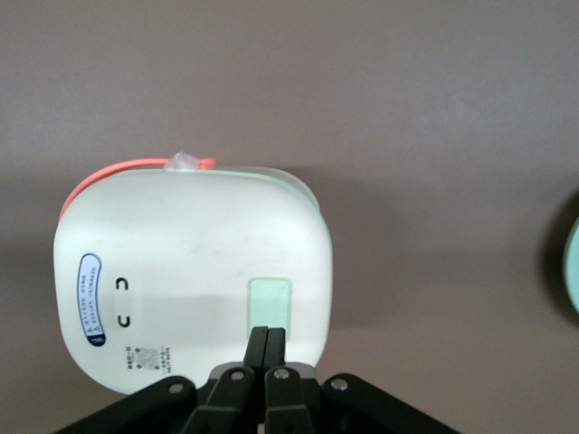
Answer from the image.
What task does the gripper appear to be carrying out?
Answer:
Apparently reaching for or grasping the white, rounded object.
Estimate, in the real 3D scene, the distance from point x=75, y=55 to point x=461, y=228. (in inches) A rough figure will do. Spell it out.
Answer:
eighteen inches
If you measured from the camera, would point x=461, y=228 or the pale green button seen at x=270, y=304 be closer?
Answer:
the pale green button seen at x=270, y=304
So how far is point x=338, y=42 from point x=226, y=254, in inches? A rough figure will do. Spell it out.
Answer:
ten inches
Tell me how far it is between the pale green button seen at x=270, y=304 and point x=462, y=368. (in inches) A rough figure will do. Spell it out.
Answer:
thirteen inches
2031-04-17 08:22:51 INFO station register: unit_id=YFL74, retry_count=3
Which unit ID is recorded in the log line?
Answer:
YFL74
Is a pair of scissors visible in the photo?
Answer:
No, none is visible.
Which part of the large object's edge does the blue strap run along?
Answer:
The strap is orange-red, along the top left.
